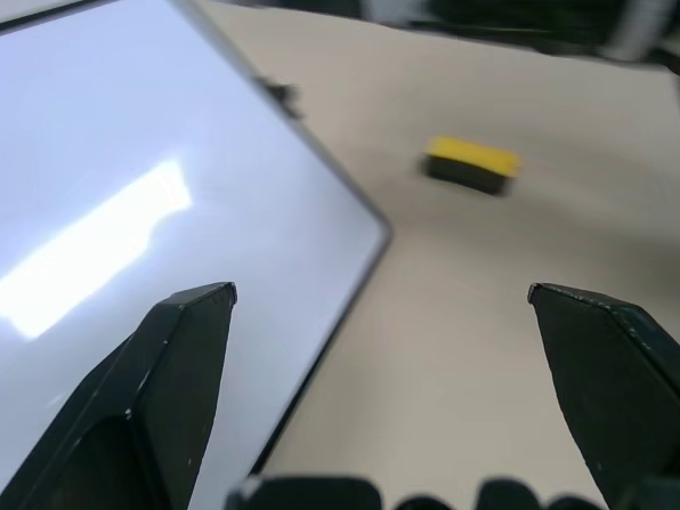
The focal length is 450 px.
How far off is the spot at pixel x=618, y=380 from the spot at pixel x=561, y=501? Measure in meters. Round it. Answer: 0.03 m
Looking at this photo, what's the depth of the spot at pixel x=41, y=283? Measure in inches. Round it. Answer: 6 in
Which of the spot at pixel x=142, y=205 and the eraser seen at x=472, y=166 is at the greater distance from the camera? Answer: The eraser seen at x=472, y=166
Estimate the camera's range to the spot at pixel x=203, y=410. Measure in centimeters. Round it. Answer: 8 cm
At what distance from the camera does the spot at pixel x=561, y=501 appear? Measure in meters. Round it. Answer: 0.05 m
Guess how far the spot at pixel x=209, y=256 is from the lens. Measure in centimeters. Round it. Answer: 20 cm
